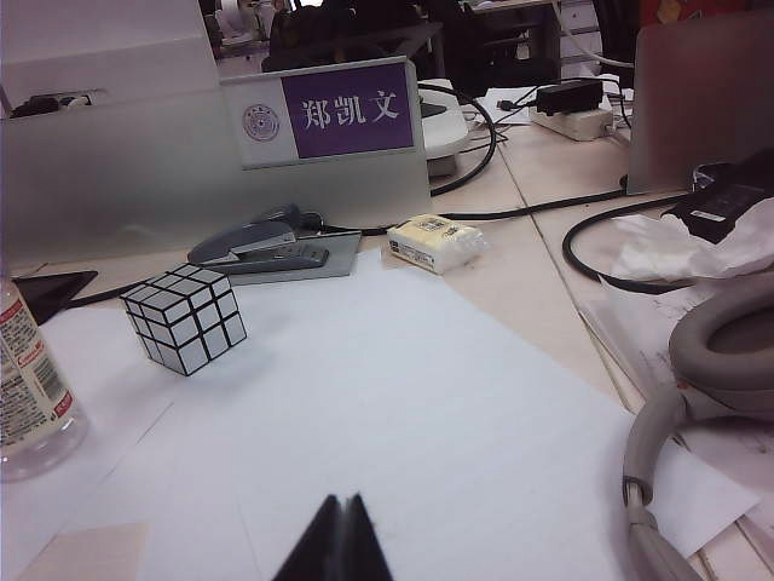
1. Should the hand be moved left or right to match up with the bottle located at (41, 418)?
left
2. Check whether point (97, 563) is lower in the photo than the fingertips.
yes
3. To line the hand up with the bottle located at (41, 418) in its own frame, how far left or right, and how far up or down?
20.7 centimeters left, then 15.8 centimeters down
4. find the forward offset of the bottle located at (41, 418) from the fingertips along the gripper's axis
17.6 centimeters
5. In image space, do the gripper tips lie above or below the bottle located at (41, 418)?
below
